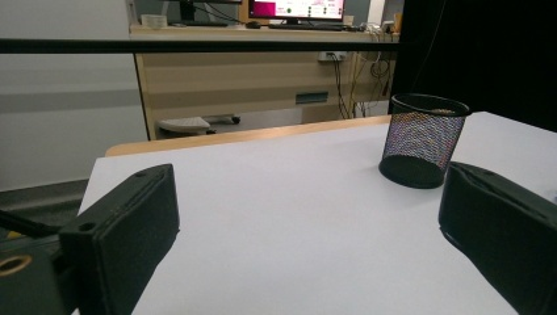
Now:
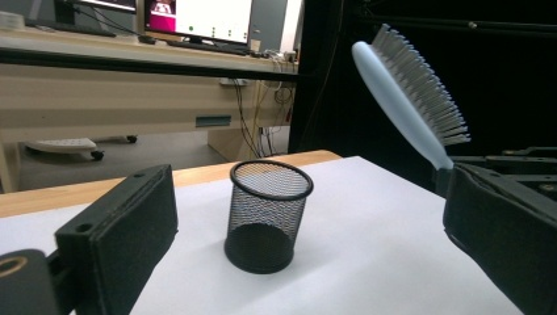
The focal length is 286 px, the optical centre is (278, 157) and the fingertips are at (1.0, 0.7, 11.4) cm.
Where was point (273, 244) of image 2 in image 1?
[424, 169]
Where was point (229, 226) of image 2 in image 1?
[385, 150]
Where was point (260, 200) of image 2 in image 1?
[424, 115]
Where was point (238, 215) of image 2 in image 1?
[395, 139]
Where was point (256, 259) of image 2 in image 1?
[413, 177]
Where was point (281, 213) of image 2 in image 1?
[442, 130]
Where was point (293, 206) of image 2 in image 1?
[455, 123]
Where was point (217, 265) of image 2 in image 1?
[377, 181]
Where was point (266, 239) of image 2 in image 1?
[416, 166]
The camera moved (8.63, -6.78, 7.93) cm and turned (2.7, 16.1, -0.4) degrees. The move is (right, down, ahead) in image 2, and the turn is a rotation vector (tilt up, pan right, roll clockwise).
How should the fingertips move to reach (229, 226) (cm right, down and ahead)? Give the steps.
In image 1: (385, 150)
Lens distortion: small
Corrected for the turn = (385, 150) rotated by (-2.7, -16.1, 0.4) degrees = (300, 164)
Disparity in x = 300 - 229 = 71 px
Pixels from centre = 300 - 278 = 22 px
Depth = (focal length * move right - pixels from centre * move ahead) / disparity = (286 * 8.63 - 22 * 7.93) / 71 = (2468.18 - 174.46) / 71 = 2293.72 / 71 = 32.3 cm
Right of the camera = (x - centre x) * depth / focal length = (229 - 278) * 32.3 / 286 = -5.5 cm
Down from the camera = (y - centre y) * depth / focal length = (226 - 157) * 32.3 / 286 = 7.8 cm
Offset = (right, down, depth) - fingertips = (-5.5, 7.8, 32.3) - (1.0, 0.7, 11.4) = (-6.5, 7.1, 20.9) cm
Between the fingers? no
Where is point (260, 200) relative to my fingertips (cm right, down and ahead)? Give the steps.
In image 1: (424, 115)
Lens distortion: small
Corrected for the turn = (424, 115) rotated by (-2.7, -16.1, 0.4) degrees = (333, 133)
Disparity in x = 333 - 260 = 73 px
Pixels from centre = 333 - 278 = 55 px
Depth = (focal length * move right - pixels from centre * move ahead) / disparity = (286 * 8.63 - 55 * 7.93) / 73 = (2468.18 - 436.15) / 73 = 2032.03 / 73 = 27.8 cm
Right of the camera = (x - centre x) * depth / focal length = (260 - 278) * 27.8 / 286 = -1.7 cm
Down from the camera = (y - centre y) * depth / focal length = (200 - 157) * 27.8 / 286 = 4.2 cm
Offset = (right, down, depth) - fingertips = (-1.7, 4.2, 27.8) - (1.0, 0.7, 11.4) = (-2.7, 3.5, 16.4) cm
Between the fingers? no
